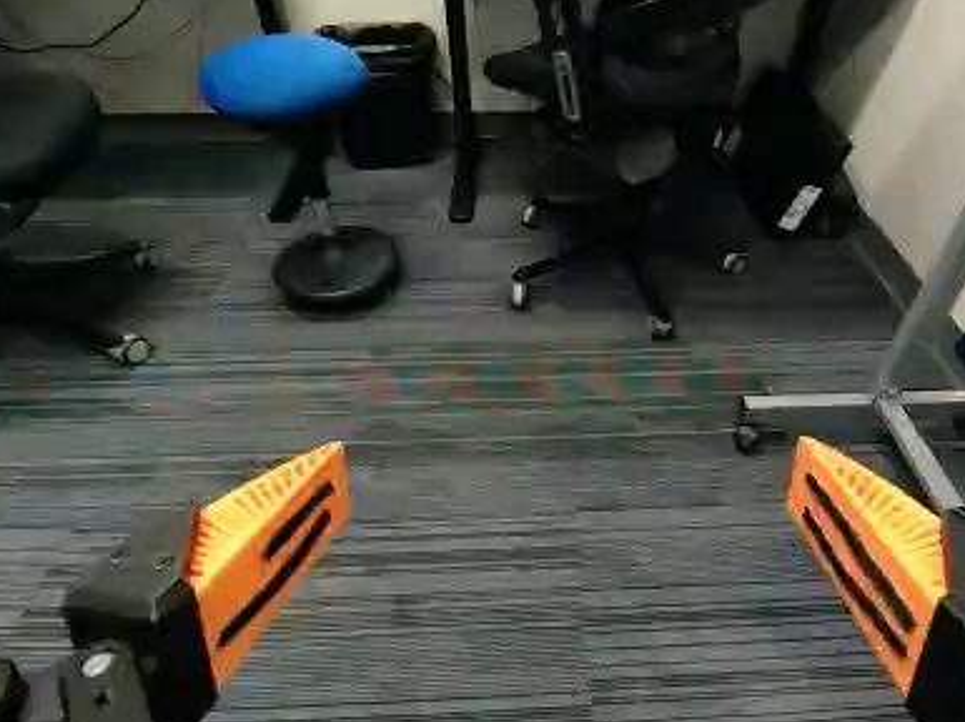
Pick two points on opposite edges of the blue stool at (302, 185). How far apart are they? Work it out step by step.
True size: about 60.5 cm
Endpoints: (276, 36), (324, 310)
Size in pixels = sqrt((324 - 276)^2 + (310 - 36)^2) = 278 px
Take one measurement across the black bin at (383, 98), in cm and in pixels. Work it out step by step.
True size: about 45.7 cm
Endpoints: (377, 24), (389, 167)
Size in pixels = sqrt((389 - 377)^2 + (167 - 24)^2) = 144 px
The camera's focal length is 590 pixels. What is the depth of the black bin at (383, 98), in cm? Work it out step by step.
Distance = focal length * true size / size in pixels = 590 * 45.7 / 144 = 187.2 cm
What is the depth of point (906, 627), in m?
0.122
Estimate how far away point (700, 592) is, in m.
0.979
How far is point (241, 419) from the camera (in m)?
1.239
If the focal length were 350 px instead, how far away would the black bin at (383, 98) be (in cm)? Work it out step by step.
Distance = focal length * true size / size in pixels = 350 * 45.7 / 144 = 111.1 cm
